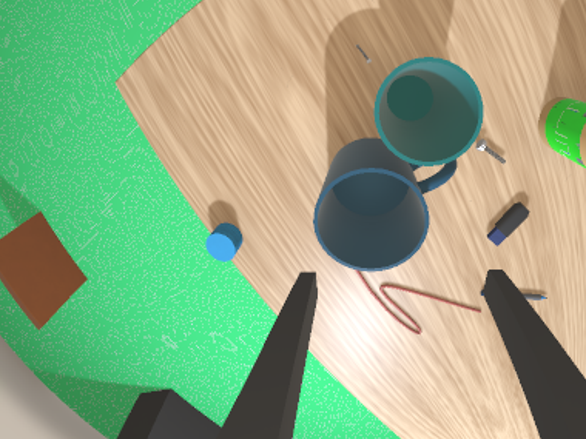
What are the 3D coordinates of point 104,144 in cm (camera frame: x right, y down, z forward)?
(-77.3, -29.1, 114.7)

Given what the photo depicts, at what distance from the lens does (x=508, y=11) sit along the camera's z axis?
20.6 cm

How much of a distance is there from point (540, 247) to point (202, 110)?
16.07 inches

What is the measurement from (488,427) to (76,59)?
1.742 m

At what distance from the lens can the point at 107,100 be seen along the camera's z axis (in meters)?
1.063

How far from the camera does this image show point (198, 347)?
1.568 m

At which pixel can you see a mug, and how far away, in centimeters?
[373,207], 31.9 centimeters

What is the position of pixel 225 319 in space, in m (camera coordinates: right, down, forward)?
(-0.314, 0.448, 1.416)

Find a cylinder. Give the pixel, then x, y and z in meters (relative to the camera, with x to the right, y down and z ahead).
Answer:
[224, 242], at (-0.075, 0.025, 0.351)

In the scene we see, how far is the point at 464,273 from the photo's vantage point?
0.336 meters

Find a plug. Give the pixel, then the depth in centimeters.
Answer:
[508, 222], 28.4 centimeters

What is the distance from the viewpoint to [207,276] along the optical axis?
1318 millimetres

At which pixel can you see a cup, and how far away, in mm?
(429, 111), 264 mm

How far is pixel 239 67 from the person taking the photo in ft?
0.947

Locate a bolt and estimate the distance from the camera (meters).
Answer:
(486,148), 0.263 meters

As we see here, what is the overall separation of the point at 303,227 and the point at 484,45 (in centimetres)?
26.1

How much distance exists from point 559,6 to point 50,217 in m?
1.999

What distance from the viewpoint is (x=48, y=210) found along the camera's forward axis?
140.1cm

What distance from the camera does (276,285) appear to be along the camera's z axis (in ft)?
1.298
